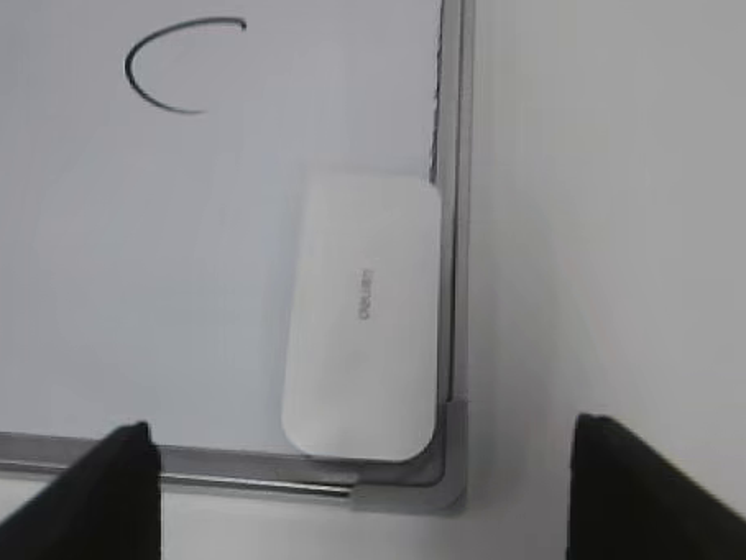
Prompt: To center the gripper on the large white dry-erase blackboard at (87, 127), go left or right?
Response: Easy: left.

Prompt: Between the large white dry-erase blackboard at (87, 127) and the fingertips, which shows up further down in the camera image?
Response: The fingertips are further down in the camera image.

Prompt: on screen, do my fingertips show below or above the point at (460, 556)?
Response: The fingertips appear above the point at (460, 556) in the camera image.

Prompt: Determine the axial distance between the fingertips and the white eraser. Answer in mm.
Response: 195 mm or so.

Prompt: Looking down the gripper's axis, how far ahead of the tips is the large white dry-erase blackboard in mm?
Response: I'd say 310 mm.

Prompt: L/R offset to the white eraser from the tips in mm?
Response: Roughly 4 mm right.

